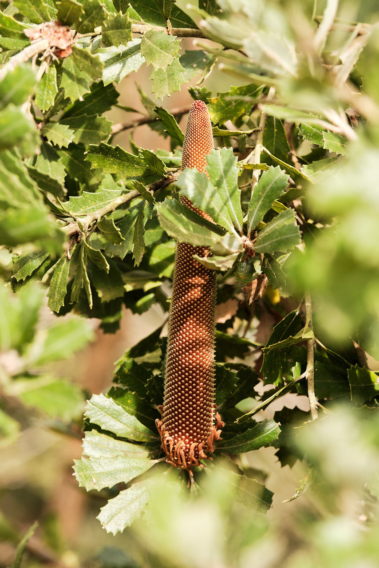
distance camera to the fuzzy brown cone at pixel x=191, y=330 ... 368 millimetres
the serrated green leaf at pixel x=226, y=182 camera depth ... 348 millimetres
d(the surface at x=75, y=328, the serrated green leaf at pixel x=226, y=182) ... 129 millimetres
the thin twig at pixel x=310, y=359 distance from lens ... 391 millimetres
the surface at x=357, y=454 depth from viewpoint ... 236 millimetres
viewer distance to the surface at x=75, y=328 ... 260 millimetres
